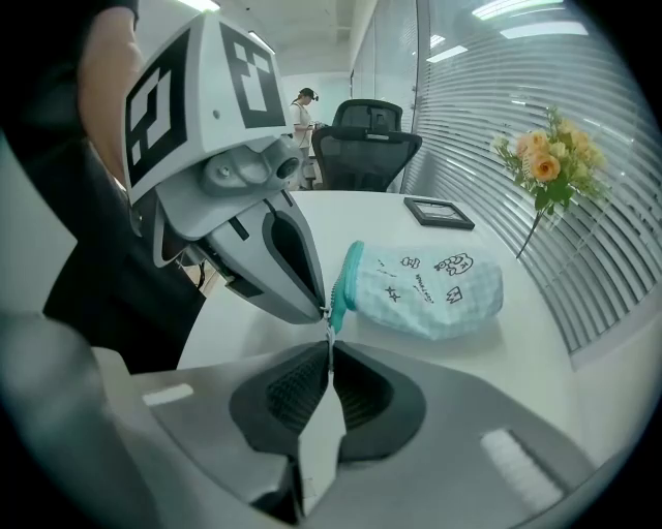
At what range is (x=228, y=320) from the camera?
16.9 cm

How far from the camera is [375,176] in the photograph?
31.70 inches

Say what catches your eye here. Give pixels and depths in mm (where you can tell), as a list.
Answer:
- black office chair (365, 144): 594 mm
- pouch (428, 285)

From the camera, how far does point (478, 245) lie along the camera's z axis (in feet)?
0.878

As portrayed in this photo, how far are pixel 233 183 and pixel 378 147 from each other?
762 millimetres

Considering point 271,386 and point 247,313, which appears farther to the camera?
point 247,313

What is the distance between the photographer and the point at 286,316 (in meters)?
0.122

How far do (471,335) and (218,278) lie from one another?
0.364 metres

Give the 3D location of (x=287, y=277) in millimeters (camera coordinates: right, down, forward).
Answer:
(-34, 11, 115)

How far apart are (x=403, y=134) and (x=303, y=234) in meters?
0.766

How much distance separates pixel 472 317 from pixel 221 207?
228 millimetres

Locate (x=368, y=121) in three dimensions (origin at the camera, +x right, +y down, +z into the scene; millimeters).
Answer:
(157, -608, 530)

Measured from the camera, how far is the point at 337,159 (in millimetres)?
691

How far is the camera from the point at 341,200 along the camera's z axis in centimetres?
39.4

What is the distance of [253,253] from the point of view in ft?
0.326

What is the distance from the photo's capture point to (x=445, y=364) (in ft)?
0.418

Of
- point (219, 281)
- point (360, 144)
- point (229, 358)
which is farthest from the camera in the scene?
point (360, 144)

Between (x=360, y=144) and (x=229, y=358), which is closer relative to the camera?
(x=229, y=358)
